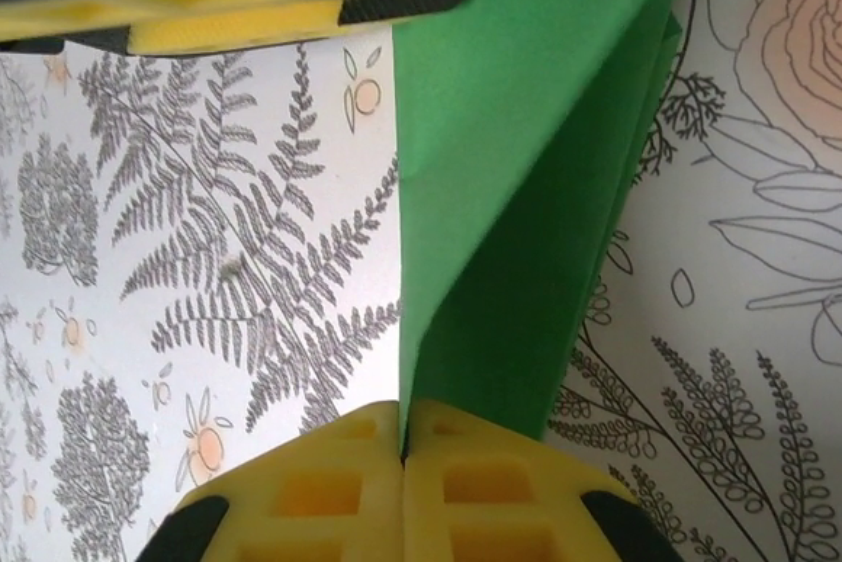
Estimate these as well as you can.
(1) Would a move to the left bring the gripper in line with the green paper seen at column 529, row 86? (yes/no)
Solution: No
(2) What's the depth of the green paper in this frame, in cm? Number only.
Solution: 9.2
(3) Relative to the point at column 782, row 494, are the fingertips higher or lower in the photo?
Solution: Higher
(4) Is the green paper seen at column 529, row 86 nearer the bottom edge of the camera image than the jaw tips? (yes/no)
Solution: No
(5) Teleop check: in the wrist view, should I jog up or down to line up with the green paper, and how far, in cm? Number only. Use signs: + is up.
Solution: +5.1
